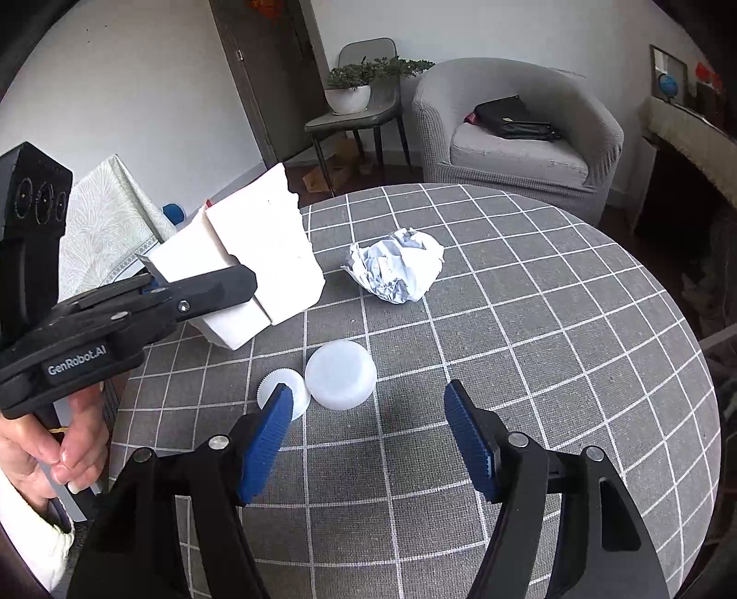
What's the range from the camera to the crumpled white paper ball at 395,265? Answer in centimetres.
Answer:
16
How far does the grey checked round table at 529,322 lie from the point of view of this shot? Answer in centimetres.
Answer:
16
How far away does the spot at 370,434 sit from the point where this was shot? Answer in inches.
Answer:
5
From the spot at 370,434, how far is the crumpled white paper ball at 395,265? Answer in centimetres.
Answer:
10
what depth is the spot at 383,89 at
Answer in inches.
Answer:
43
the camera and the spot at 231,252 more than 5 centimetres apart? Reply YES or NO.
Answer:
YES
